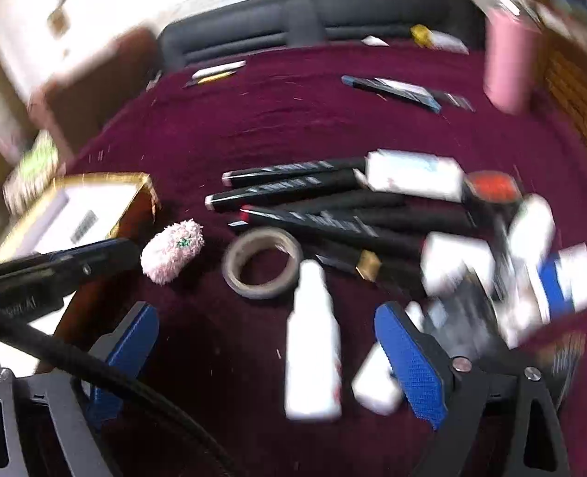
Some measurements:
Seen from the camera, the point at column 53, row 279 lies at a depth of 7.5 centimetres.
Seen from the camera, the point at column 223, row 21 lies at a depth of 109.7 centimetres.
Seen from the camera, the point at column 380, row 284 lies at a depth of 18.5 centimetres.
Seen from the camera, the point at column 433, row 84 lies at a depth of 35.3 centimetres.
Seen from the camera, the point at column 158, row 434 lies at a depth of 14.2 centimetres.
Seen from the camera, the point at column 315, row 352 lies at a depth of 14.5 centimetres.
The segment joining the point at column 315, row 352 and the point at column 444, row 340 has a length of 6.7 centimetres.
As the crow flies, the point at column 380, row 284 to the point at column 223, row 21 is 148.4 centimetres.
